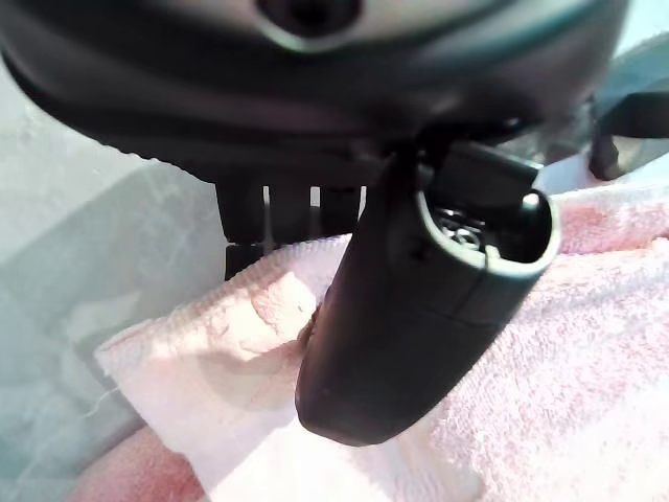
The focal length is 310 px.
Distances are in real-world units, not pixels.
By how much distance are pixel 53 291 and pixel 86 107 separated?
0.120m

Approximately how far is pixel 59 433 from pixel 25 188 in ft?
0.417

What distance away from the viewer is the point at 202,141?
61mm

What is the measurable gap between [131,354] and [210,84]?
106mm

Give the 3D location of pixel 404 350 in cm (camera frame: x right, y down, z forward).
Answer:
(1.5, 1.9, 6.7)

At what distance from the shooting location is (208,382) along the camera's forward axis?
123 millimetres

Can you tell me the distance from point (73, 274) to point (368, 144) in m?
0.142

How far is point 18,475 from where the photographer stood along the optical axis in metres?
0.171

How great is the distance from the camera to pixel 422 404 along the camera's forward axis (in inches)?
3.11

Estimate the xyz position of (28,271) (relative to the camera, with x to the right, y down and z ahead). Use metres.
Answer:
(-0.129, 0.004, 0.133)

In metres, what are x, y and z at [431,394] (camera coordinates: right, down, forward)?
(0.024, 0.033, 0.077)

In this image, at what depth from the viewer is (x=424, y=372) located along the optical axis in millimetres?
71

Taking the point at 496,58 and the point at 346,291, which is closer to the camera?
the point at 496,58

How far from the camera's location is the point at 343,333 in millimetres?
74

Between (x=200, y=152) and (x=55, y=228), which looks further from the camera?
(x=55, y=228)

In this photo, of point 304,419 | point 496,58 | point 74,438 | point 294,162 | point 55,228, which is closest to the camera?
point 496,58

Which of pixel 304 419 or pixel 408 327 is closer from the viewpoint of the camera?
pixel 408 327

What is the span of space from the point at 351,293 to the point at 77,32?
6.2cm

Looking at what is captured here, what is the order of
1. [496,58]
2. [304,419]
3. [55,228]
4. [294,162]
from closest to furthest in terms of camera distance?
[496,58], [294,162], [304,419], [55,228]

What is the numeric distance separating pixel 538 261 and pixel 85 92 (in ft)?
0.274

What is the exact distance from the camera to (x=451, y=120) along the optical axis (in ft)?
0.176

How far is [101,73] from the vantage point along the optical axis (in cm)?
4.8

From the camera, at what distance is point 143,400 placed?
4.77 inches
